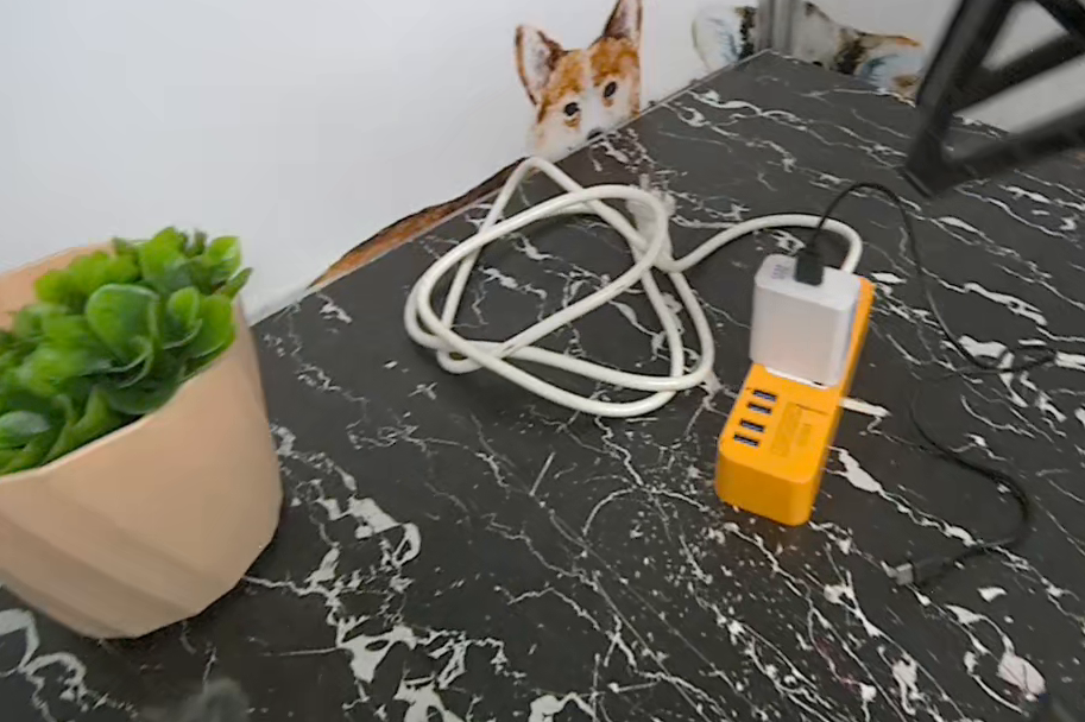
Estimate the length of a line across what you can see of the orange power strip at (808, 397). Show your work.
Real size ≈ 4.9 cm
Endpoints: (748, 379), (841, 407)
Apparent size = √((841 - 748)² + (407 - 379)²) = 97 px
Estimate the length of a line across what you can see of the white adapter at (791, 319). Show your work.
Real size ≈ 5.1 cm
Endpoints: (753, 311), (853, 332)
Apparent size = √((853 - 753)² + (332 - 311)²) = 102 px
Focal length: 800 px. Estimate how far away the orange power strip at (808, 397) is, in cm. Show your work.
Distance = focal length × real size / apparent size = 800 × 4.9 / 97 = 40.4 cm
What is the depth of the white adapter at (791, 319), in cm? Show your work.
Distance = focal length × real size / apparent size = 800 × 5.1 / 102 = 40.0 cm
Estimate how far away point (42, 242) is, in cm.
44.0
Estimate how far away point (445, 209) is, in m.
0.638
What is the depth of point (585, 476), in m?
0.420
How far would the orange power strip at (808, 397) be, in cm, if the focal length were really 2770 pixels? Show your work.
Distance = focal length × real size / apparent size = 2770 × 4.9 / 97 = 139.9 cm
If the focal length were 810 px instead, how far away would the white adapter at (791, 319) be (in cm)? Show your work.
Distance = focal length × real size / apparent size = 810 × 5.1 / 102 = 40.5 cm
